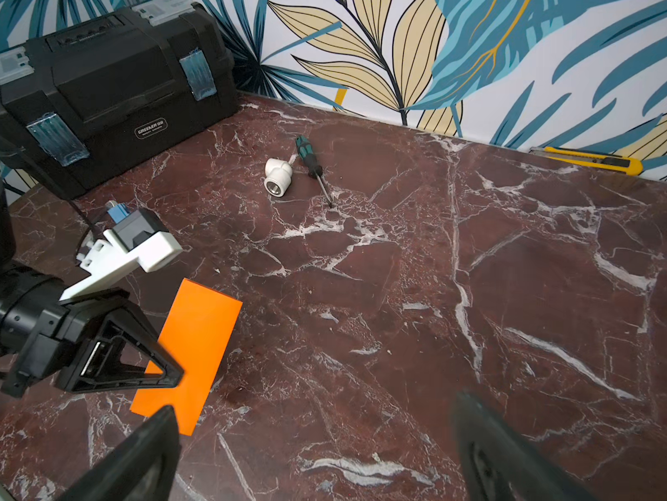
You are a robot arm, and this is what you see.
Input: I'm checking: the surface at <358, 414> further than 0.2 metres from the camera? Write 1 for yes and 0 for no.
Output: 1
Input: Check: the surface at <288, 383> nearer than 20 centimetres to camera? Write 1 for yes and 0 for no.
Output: 0
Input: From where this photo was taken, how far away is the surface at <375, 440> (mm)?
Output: Its depth is about 302 millimetres.
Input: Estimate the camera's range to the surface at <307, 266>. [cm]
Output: The camera is 41.5 centimetres from the surface at <307, 266>.
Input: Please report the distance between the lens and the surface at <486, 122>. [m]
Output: It's about 0.546 metres away.
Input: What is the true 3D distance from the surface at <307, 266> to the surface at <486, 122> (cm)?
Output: It's about 42.9 centimetres.
